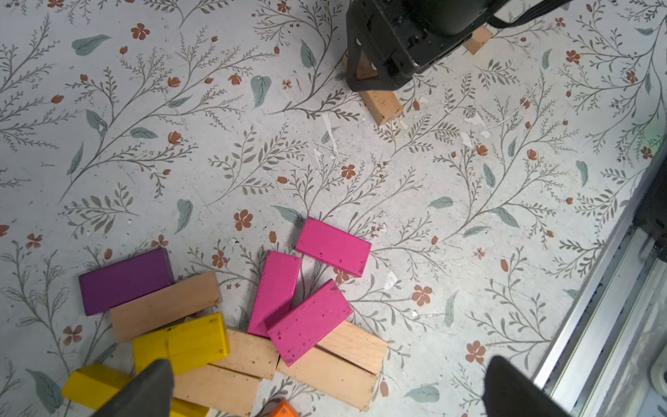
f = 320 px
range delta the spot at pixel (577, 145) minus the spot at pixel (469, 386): 71 mm
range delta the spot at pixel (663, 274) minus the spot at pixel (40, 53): 56 mm
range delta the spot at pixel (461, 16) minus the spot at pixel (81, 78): -80 mm
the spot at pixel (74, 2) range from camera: 286 mm
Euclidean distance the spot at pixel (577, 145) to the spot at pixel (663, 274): 143 mm
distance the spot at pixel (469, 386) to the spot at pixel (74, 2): 482 mm
